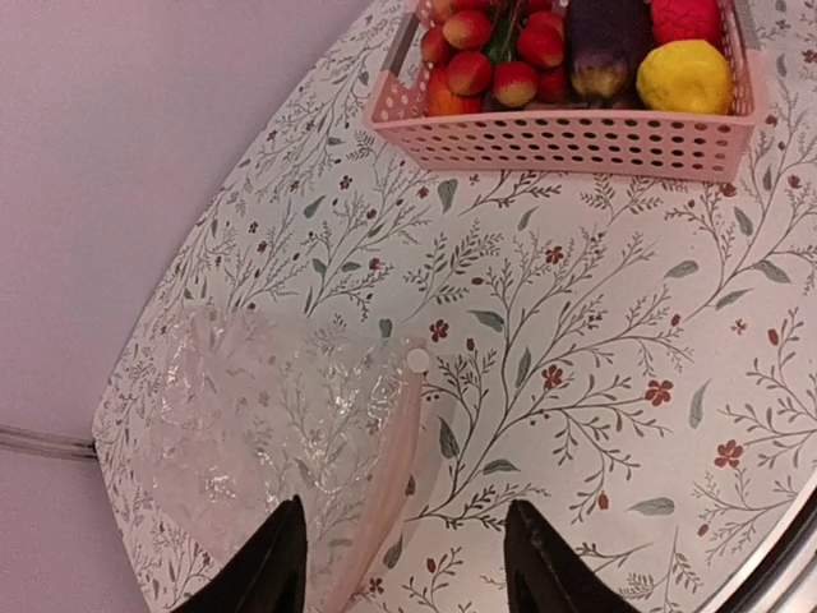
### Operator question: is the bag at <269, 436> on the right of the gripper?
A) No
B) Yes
A) No

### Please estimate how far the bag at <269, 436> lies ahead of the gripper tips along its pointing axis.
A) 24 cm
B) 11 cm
A) 24 cm

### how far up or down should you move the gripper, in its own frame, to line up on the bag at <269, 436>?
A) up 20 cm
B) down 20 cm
B) down 20 cm

